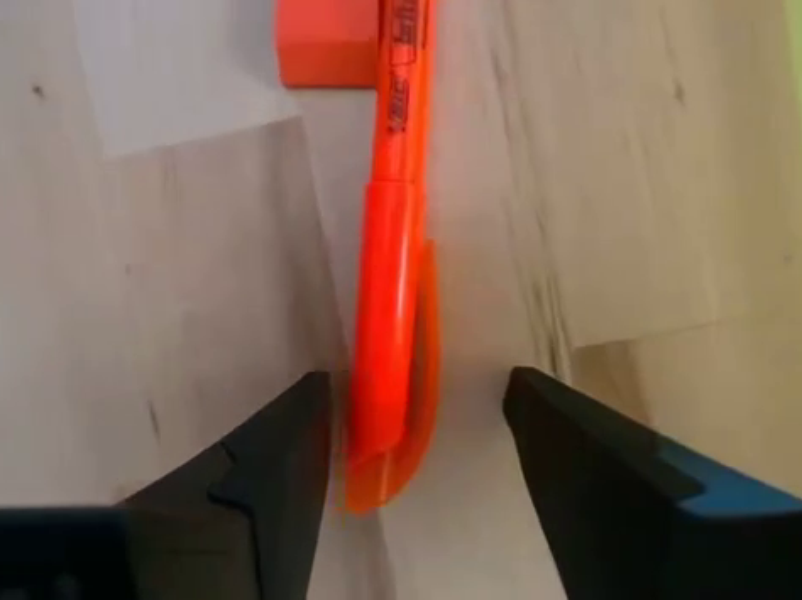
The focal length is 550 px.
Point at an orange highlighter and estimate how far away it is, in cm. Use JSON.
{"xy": [395, 247], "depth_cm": 8.7}
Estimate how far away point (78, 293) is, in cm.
10.2
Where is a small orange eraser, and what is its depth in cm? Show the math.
Position in the image: (329, 41)
Edges: (276, 41), (378, 41)
Span in pixels = 378 - 276 = 102 px
Real span: about 1.7 cm
Distance = focal length * real span / span in pixels = 550 * 1.7 / 102 = 9.2 cm
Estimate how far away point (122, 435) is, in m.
0.104
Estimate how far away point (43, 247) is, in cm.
10.2
